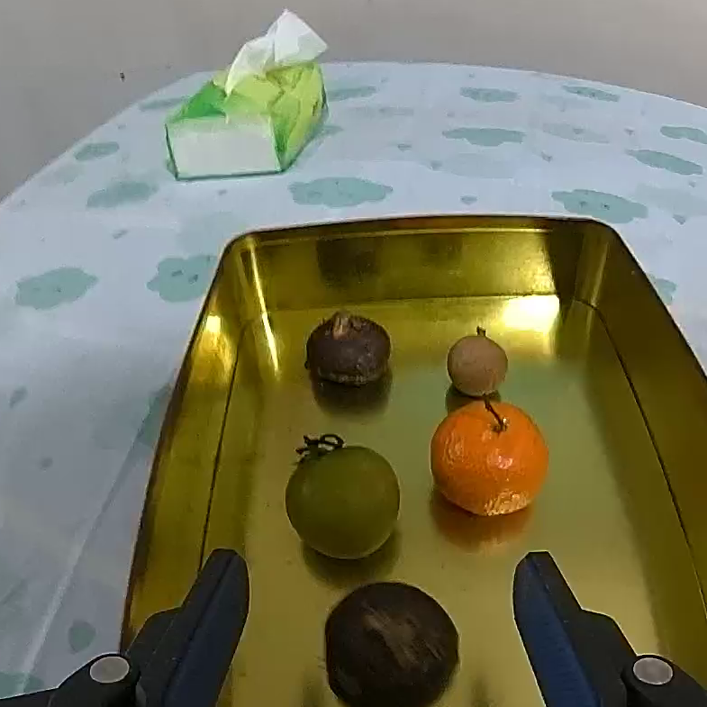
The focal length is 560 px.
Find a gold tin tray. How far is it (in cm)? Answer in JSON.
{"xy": [648, 512], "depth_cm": 18.8}
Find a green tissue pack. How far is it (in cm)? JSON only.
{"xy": [263, 109], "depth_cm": 35.2}
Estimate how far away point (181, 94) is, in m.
0.57
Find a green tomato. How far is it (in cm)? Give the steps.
Location: (342, 491)
Edges: (289, 480), (396, 520)
Span in the image = sqrt((396 - 289)^2 + (520 - 480)^2) = 114 px
True span: about 3.5 cm
Distance = focal length * true span / span in the image = 560 * 3.5 / 114 = 17.2 cm
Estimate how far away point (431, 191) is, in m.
0.35
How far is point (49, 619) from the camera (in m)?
0.17
